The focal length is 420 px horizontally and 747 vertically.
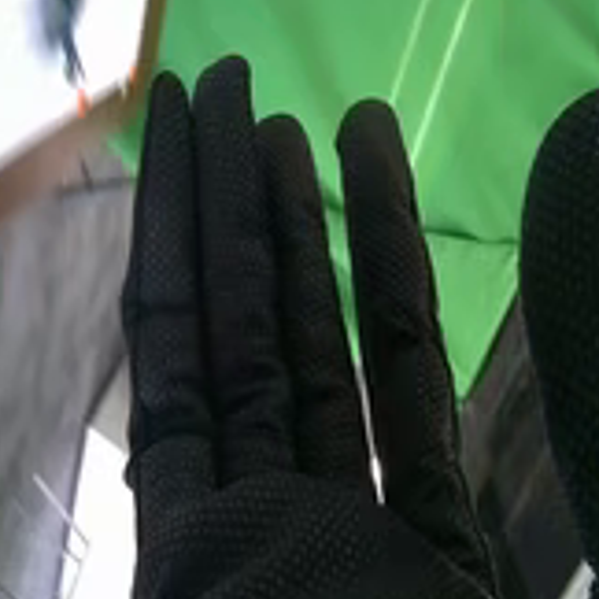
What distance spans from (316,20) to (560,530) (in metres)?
2.001

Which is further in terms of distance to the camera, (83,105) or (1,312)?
(1,312)

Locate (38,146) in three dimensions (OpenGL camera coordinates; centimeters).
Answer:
(-18.7, 6.2, -29.8)

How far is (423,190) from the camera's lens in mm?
1437

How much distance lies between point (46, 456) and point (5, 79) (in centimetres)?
231.0

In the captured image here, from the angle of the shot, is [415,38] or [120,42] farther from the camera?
[415,38]

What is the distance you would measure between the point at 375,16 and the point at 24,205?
1.169 m

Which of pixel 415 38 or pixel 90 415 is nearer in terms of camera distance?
pixel 415 38

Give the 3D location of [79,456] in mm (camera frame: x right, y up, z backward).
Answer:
(-1363, -548, -2595)

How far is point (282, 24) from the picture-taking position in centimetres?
131.3

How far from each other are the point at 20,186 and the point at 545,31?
1391mm

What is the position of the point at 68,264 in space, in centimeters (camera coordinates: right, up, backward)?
(-109.6, 9.4, -198.2)

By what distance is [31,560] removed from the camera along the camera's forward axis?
227.7 cm

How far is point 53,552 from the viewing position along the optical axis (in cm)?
253.7

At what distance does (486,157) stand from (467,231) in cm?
16.0

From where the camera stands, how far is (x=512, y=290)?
152.2 centimetres

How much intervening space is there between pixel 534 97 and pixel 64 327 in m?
2.103

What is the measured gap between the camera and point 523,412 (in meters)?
2.550

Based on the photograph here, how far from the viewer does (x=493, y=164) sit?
1382 millimetres

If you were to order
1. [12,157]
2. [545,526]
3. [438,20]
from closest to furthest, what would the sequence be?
[12,157], [438,20], [545,526]

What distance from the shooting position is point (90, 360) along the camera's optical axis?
2.466 meters

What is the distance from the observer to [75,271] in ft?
6.778

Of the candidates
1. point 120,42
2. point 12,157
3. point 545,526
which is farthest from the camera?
point 545,526
